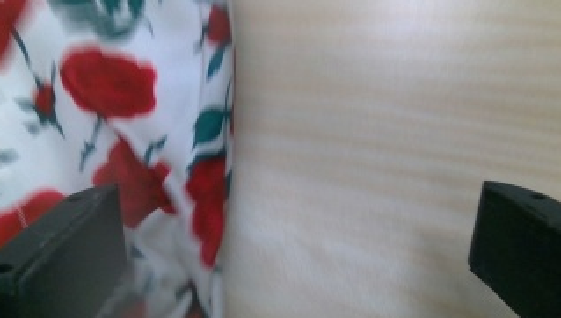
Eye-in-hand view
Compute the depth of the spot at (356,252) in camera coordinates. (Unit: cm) Estimated at 11.1 cm.
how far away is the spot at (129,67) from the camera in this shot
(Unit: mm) I'd say 119 mm.
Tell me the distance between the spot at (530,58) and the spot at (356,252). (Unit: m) roughly 0.105 m
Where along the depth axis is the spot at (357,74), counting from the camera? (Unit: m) Its depth is about 0.142 m.
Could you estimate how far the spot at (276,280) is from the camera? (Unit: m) Approximately 0.105 m.
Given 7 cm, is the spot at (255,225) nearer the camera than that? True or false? false
